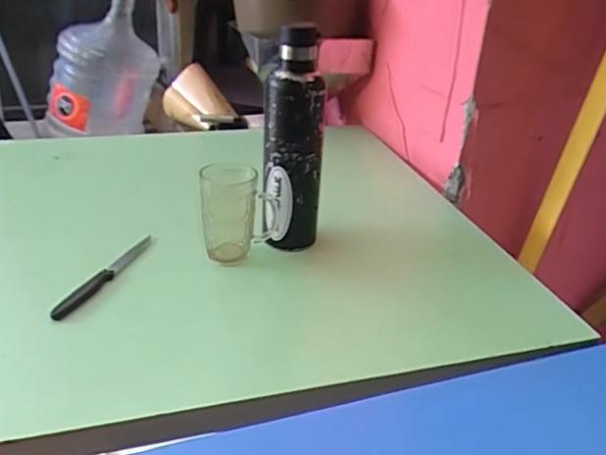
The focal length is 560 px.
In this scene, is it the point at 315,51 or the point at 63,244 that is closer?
the point at 315,51

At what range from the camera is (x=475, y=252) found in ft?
2.667

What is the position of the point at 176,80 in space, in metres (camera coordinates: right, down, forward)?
(-0.302, -0.352, 1.351)

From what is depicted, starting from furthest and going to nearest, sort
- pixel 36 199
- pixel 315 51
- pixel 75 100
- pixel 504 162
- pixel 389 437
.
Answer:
pixel 75 100 > pixel 36 199 > pixel 504 162 > pixel 315 51 > pixel 389 437

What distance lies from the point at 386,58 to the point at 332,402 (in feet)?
2.737

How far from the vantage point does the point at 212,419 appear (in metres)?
0.559

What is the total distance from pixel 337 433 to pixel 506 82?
0.642 m

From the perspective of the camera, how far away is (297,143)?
0.728m

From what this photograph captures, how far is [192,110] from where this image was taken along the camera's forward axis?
4.277 feet

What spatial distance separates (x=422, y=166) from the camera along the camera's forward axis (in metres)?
1.142

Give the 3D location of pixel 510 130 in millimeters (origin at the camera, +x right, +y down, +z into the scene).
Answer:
(360, -168, 978)

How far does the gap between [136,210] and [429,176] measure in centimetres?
62.1

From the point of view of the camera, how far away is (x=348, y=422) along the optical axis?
57.2cm

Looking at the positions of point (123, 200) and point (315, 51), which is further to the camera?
point (123, 200)

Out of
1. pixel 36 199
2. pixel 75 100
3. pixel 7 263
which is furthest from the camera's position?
pixel 75 100

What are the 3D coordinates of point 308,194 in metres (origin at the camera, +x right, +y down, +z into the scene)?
(0.007, -0.046, 0.781)

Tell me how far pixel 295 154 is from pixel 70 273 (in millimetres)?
827

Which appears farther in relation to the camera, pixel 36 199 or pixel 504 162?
pixel 36 199

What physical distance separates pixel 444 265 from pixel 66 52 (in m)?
1.190

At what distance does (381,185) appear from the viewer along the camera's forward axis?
4.313 ft

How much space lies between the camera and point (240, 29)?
122.9 cm

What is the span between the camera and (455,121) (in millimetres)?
1034

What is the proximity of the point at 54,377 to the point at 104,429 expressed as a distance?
1.138 meters
